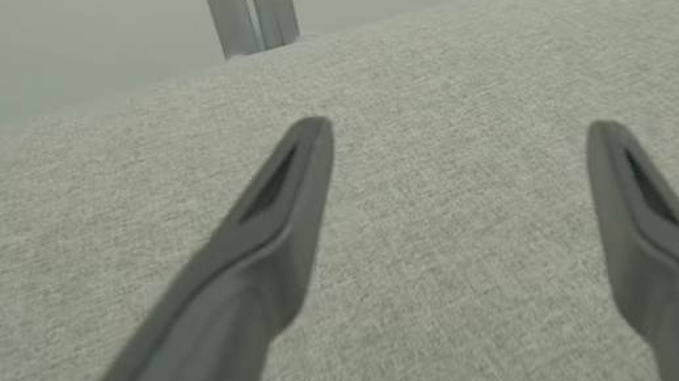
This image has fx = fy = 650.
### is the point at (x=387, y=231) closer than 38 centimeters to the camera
yep

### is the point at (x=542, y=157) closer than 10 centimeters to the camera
nope

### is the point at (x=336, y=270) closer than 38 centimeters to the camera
yep

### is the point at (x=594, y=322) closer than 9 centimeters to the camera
nope

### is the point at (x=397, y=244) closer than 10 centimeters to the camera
nope

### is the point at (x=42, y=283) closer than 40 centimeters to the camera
yep

